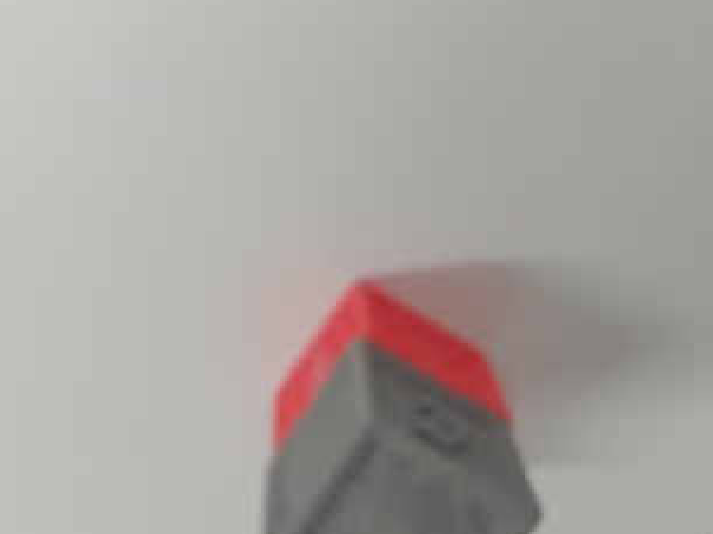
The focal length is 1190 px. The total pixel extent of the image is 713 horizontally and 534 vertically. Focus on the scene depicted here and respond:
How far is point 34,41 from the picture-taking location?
378 millimetres

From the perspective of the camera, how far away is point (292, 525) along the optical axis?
1.049 feet

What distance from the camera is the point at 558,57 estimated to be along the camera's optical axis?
0.389 m

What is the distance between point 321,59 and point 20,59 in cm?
9.8

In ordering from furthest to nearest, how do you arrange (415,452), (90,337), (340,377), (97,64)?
(90,337) → (97,64) → (340,377) → (415,452)

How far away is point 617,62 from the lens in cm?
39.1

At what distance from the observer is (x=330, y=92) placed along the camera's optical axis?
15.31 inches

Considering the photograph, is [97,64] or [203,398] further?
[203,398]

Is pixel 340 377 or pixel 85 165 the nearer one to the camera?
pixel 340 377

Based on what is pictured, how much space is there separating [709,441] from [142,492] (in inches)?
7.96

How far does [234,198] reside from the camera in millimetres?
398

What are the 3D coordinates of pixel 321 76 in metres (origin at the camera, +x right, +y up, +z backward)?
(-0.011, 0.062, -0.387)

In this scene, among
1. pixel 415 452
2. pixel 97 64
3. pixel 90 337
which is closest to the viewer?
pixel 415 452

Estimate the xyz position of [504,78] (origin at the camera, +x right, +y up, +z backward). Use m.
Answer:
(0.048, 0.061, -0.391)

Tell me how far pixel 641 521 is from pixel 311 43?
210 mm

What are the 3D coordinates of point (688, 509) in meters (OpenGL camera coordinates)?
(0.118, -0.087, -0.443)

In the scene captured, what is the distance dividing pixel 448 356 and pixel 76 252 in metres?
0.130

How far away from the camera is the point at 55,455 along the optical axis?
1.390ft

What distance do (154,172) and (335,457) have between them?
12.8 centimetres

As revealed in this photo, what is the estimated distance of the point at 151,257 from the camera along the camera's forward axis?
403 mm

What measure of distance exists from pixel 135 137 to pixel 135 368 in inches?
3.26

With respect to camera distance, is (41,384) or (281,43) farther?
(41,384)

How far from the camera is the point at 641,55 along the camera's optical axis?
0.391 meters
